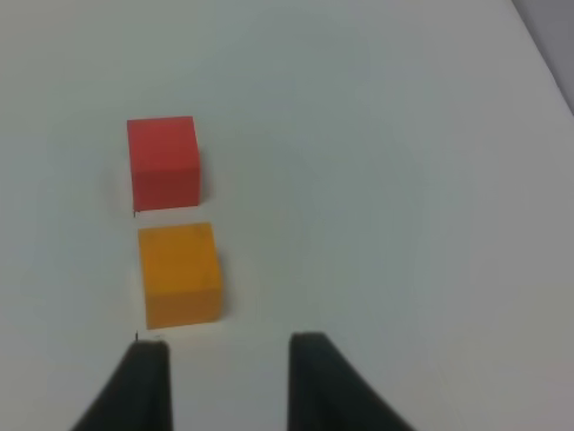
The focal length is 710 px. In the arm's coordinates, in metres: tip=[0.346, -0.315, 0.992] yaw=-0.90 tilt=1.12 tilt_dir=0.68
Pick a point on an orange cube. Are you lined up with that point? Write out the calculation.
Orange cube: at (180, 272)
Where the gripper would land if lowered straight down: below the picture
Offset right in the picture: about -0.009 m
Offset up in the picture: about 0.151 m
Picture right, in the arm's axes = (cos(yaw), sin(yaw)) = (cos(-0.90), sin(-0.90)) = (0.622, -0.783)
Picture up, in the arm's axes = (-sin(yaw), cos(yaw)) = (0.783, 0.622)
Move = offset right * picture right + offset up * picture up = -0.009 * (0.622, -0.783) + 0.151 * (0.783, 0.622) = (0.113, 0.101) m
Target = tip + move = (0.346, -0.315) + (0.113, 0.101) = (0.459, -0.214) m
Length of the move = sqrt(0.113^2 + 0.101^2) = 0.152 m
Lined up (within 0.02 m)? 0.152 >= 0.02, so no
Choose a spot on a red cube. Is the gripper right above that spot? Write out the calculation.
Red cube: at (165, 158)
Where the gripper would land if lowered straight down: below the picture
Offset right in the picture: about -0.017 m
Offset up in the picture: about 0.224 m
Picture right, in the arm's axes = (cos(yaw), sin(yaw)) = (cos(-0.90), sin(-0.90)) = (0.622, -0.783)
Picture up, in the arm's axes = (-sin(yaw), cos(yaw)) = (0.783, 0.622)
Move = offset right * picture right + offset up * picture up = -0.017 * (0.622, -0.783) + 0.224 * (0.783, 0.622) = (0.165, 0.153) m
Target = tip + move = (0.346, -0.315) + (0.165, 0.153) = (0.511, -0.162) m
Length of the move = sqrt(0.165^2 + 0.153^2) = 0.225 m
Lined up (within 0.02 m)? 0.225 >= 0.02, so no
